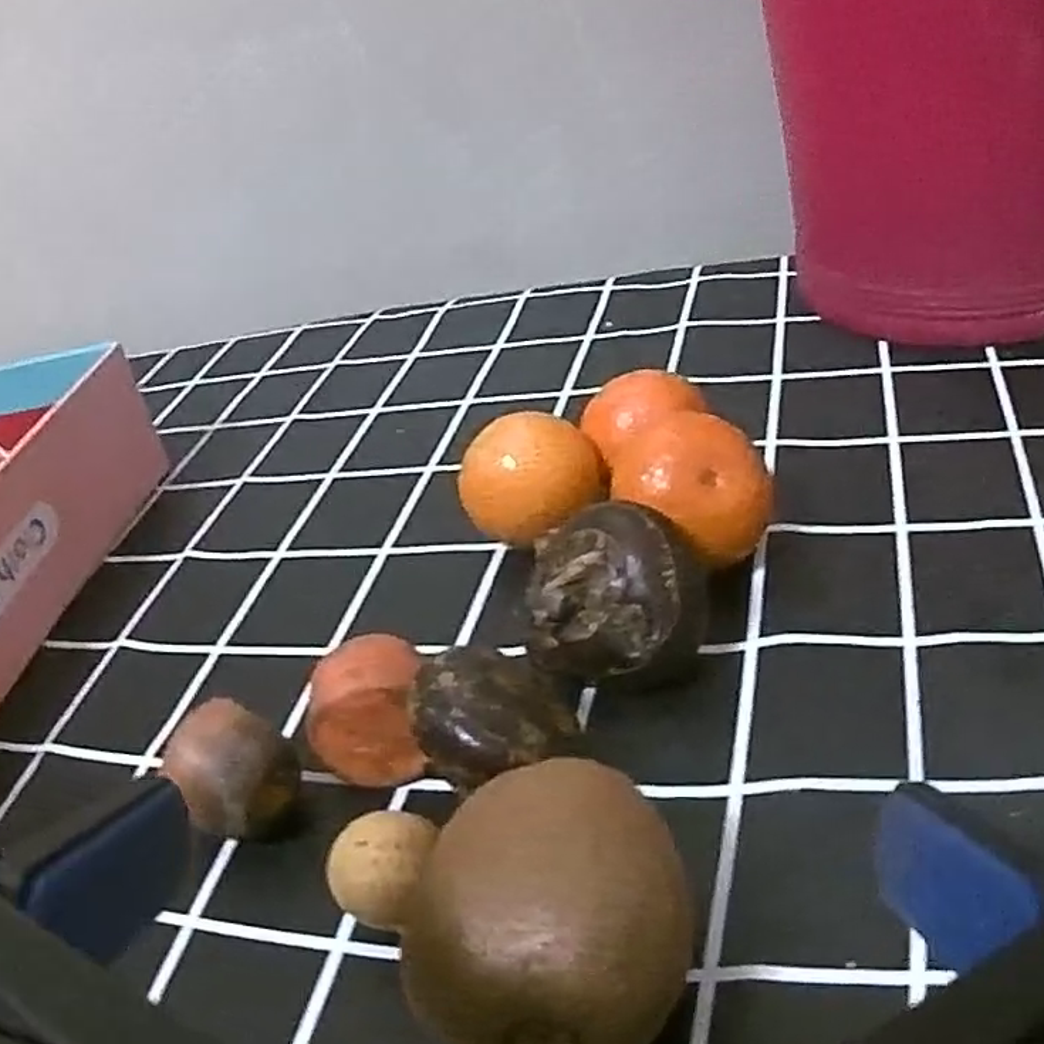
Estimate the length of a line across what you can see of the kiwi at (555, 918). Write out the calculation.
Actual size ≈ 4.9 cm
Edge pixels: (398, 918), (695, 918)
Size in the image = 695 - 398 = 297 px
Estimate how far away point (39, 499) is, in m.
0.329
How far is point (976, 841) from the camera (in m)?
0.101
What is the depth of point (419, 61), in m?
0.465
